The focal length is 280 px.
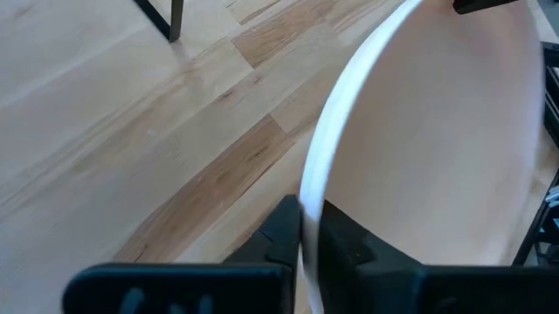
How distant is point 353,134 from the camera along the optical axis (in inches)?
4.50

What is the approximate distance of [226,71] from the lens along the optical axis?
28.7cm

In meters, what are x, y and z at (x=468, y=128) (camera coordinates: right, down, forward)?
(0.103, -0.017, 0.154)

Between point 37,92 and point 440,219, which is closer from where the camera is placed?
point 440,219

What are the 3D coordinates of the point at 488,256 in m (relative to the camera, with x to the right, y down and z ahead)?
(0.131, 0.062, 0.177)

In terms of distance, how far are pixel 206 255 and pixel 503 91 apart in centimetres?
25.3

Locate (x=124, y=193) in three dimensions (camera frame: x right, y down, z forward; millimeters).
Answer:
(-134, 29, 240)

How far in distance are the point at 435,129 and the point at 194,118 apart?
20.6 centimetres

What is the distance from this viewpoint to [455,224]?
6.52 inches

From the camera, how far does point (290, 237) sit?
7.0 cm

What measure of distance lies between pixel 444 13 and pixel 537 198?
0.520m

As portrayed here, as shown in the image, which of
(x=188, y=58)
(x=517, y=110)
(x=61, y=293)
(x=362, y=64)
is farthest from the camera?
(x=188, y=58)

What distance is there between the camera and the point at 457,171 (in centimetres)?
15.8

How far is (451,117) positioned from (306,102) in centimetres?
18.8

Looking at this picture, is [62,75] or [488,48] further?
[62,75]

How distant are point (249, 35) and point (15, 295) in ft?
0.978

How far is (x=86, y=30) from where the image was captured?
0.795 feet

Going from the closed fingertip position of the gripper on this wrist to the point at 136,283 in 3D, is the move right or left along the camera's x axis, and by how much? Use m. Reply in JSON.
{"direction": "left", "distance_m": 0.028}

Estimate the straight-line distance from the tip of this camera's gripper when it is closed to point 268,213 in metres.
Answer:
0.182

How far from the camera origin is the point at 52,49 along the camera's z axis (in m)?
0.231

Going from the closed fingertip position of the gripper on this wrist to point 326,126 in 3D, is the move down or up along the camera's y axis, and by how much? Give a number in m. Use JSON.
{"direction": "up", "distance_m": 0.029}

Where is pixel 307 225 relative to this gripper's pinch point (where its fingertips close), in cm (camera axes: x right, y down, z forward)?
(-0.2, 0.2, -2.1)

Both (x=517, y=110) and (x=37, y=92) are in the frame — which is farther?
(x=37, y=92)

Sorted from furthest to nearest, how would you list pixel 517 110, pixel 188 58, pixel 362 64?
pixel 188 58, pixel 517 110, pixel 362 64

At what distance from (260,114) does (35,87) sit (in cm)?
19.0

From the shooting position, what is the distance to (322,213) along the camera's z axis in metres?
0.087

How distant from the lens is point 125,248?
235mm
